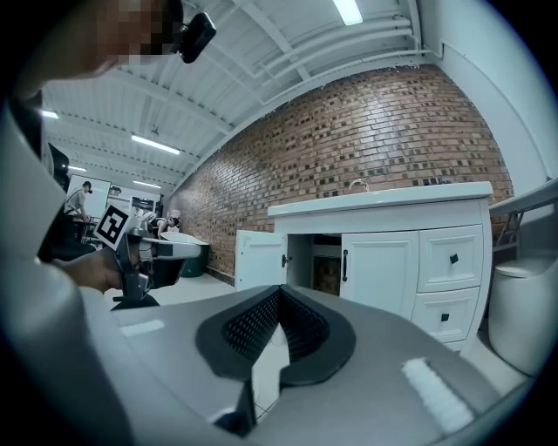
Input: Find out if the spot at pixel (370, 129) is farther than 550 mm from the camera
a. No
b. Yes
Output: b. Yes
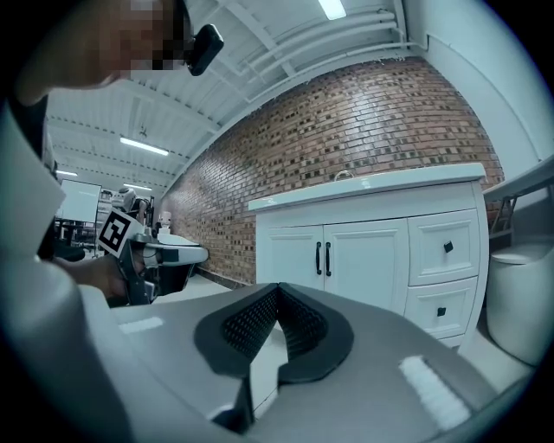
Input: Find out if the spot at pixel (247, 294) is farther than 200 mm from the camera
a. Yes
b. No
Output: b. No
